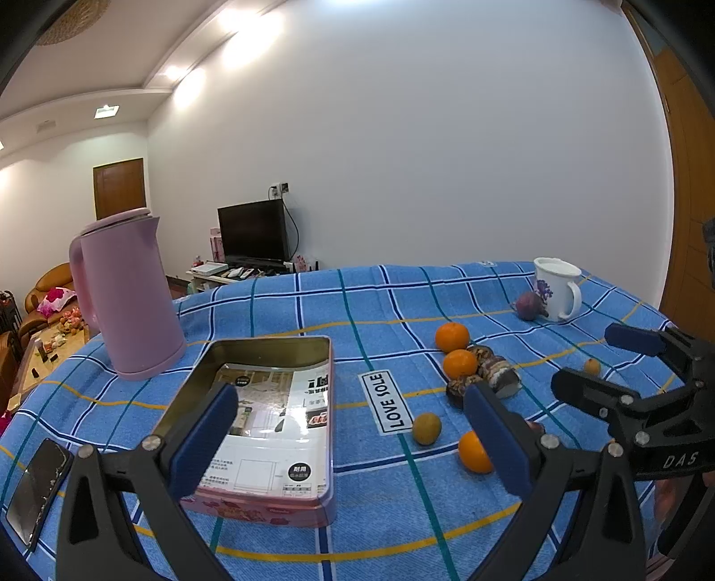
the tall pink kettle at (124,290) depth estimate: 0.262 m
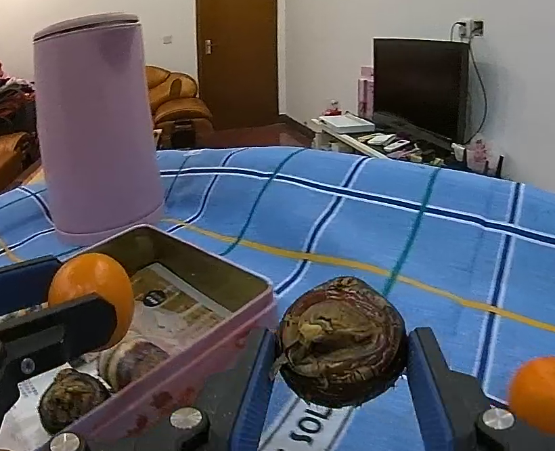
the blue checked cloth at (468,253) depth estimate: 0.297 m
